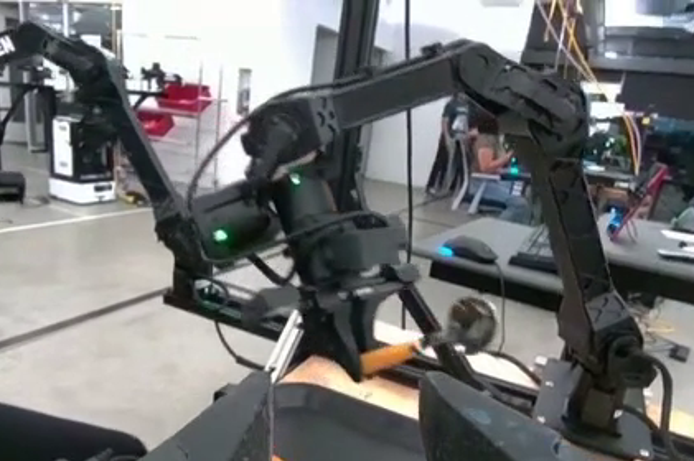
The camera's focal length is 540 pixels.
**Question:** how much to nudge the hand left or right for the orange handle at pixel [384, 356]
**Answer:** right 0.066 m

**Question:** the depth at the orange handle at pixel [384, 356]?
**Answer:** 0.498 m

